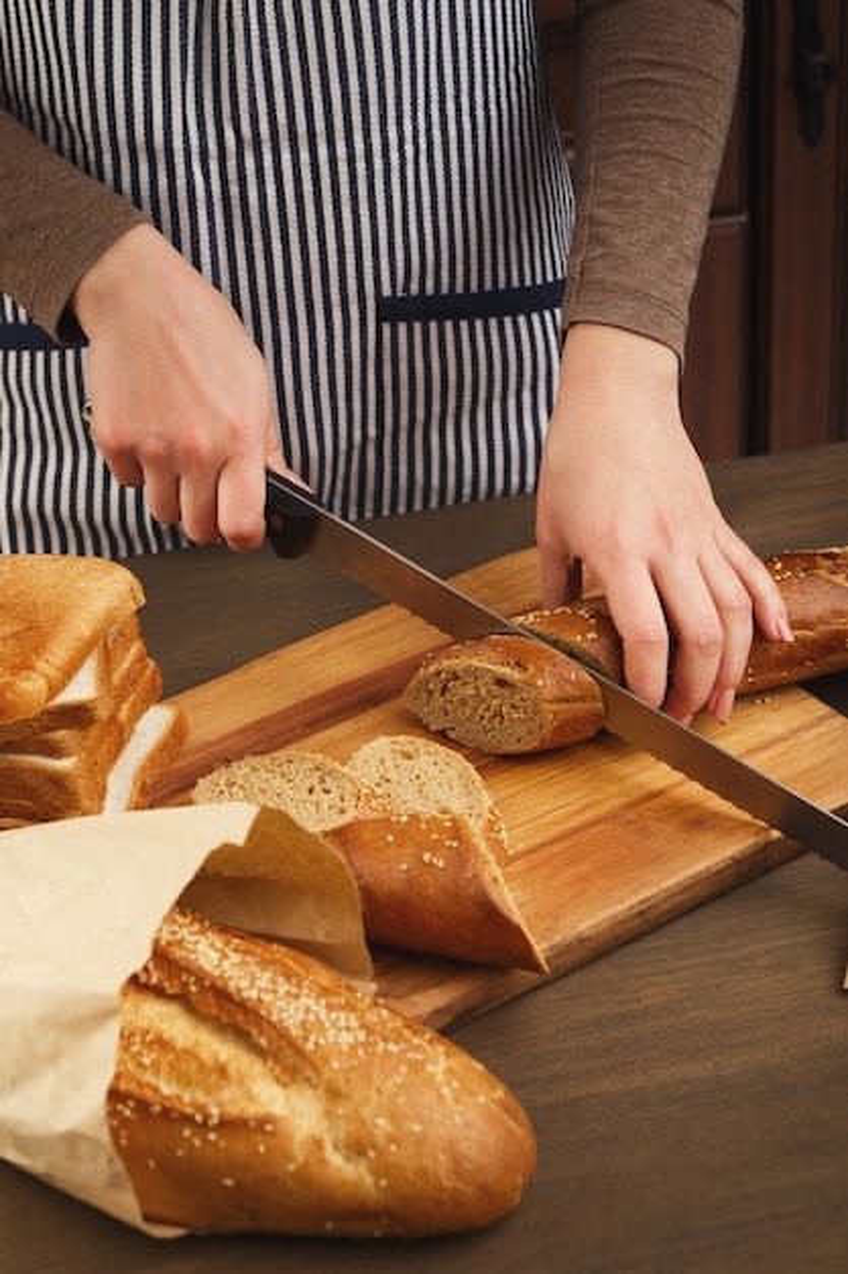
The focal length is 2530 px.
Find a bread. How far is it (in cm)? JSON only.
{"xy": [299, 1102], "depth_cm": 98.3}
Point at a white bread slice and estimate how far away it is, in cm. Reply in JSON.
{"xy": [145, 758], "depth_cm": 125.2}
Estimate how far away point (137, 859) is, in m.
1.051
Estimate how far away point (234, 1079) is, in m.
0.988
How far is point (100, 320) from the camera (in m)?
1.287
